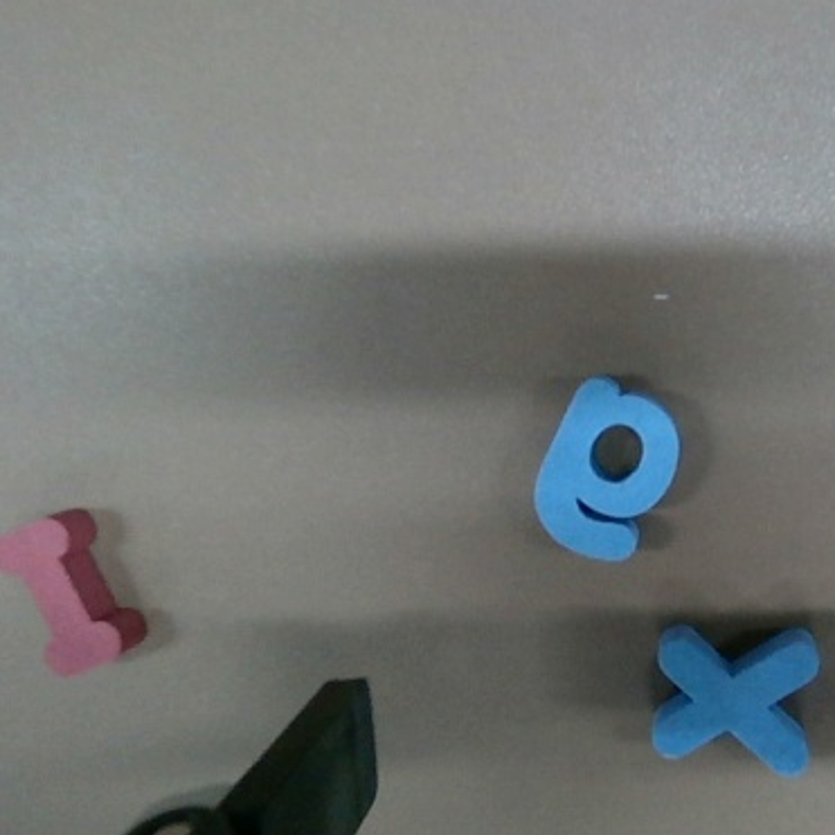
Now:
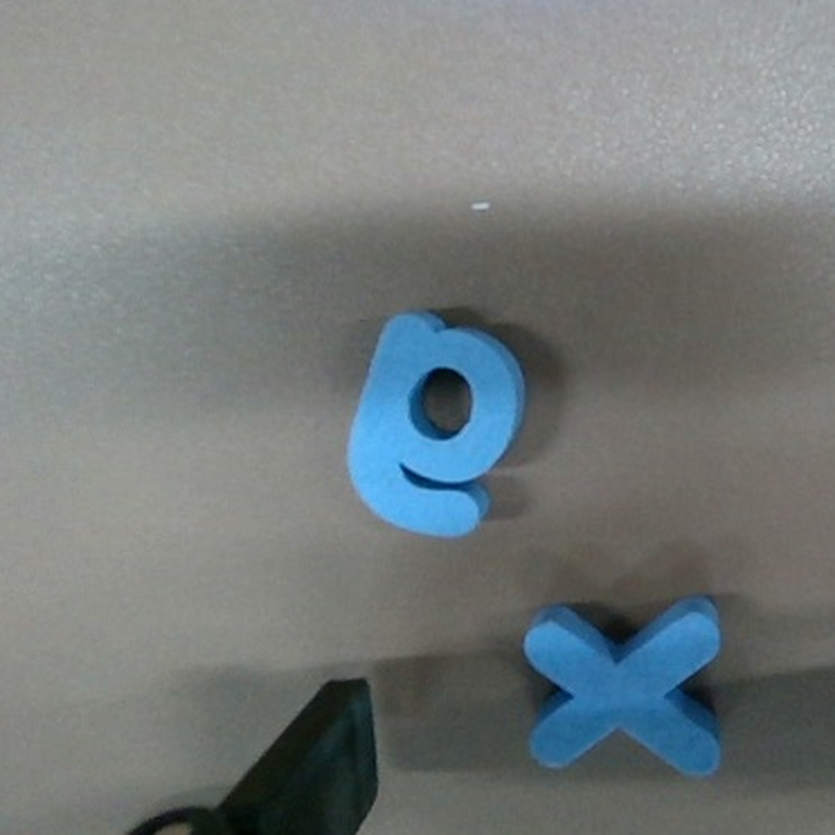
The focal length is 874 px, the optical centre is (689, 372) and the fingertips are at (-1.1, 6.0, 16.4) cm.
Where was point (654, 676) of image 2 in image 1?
[761, 690]
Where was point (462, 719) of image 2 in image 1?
[597, 707]
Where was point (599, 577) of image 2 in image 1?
[723, 602]
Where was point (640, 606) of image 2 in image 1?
[752, 630]
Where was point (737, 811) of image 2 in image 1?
[805, 799]
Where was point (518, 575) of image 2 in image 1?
[658, 593]
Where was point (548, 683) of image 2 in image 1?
[673, 686]
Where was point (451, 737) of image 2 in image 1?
[586, 720]
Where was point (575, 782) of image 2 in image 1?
[682, 771]
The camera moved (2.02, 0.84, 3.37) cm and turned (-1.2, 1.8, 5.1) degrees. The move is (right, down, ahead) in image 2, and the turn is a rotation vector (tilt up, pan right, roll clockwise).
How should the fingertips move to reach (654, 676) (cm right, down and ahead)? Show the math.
In image 1: (761, 690)
Lens distortion: small
Corrected for the turn = (761, 690) rotated by (1.2, -1.8, -5.1) degrees = (760, 662)
Shift in x = 760 - 654 = 106 px
Pixels from centre = 760 - 689 = 71 px
Depth = (focal length · move right - pixels from centre · move ahead) / shift = (874 · 2.02 - 71 · 3.37) / 106 = (1765.48 - 239.27) / 106 = 1526.21 / 106 = 14.4 cm
Right of the camera = (x - centre x) · depth / focal length = (654 - 689) · 14.4 / 874 = -0.6 cm
Down from the camera = (y - centre y) · depth / focal length = (676 - 372) · 14.4 / 874 = 5.0 cm
Offset = (right, down, depth) - fingertips = (-0.6, 5.0, 14.4) - (-1.1, 6.0, 16.4) = (0.5, -1.0, -2.0) cm
If I closed now, would that point be between the fingertips? maybe
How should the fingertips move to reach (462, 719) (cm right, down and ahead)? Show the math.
In image 1: (597, 707)
Lens distortion: small
Corrected for the turn = (597, 707) rotated by (1.2, -1.8, -5.1) degrees = (599, 695)
Shift in x = 599 - 462 = 137 px
Pixels from centre = 599 - 689 = -90 px
Depth = (focal length · move right - pixels from centre · move ahead) / shift = (874 · 2.02 - (-90) · 3.37) / 137 = (1765.48 - (-303.3)) / 137 = 2068.78 / 137 = 15.1 cm
Right of the camera = (x - centre x) · depth / focal length = (462 - 689) · 15.1 / 874 = -3.9 cm
Down from the camera = (y - centre y) · depth / focal length = (719 - 372) · 15.1 / 874 = 6.0 cm
Offset = (right, down, depth) - fingertips = (-3.9, 6.0, 15.1) - (-1.1, 6.0, 16.4) = (-2.8, 0.0, -1.3) cm
If I closed now, would that point be between the fingertips? maybe
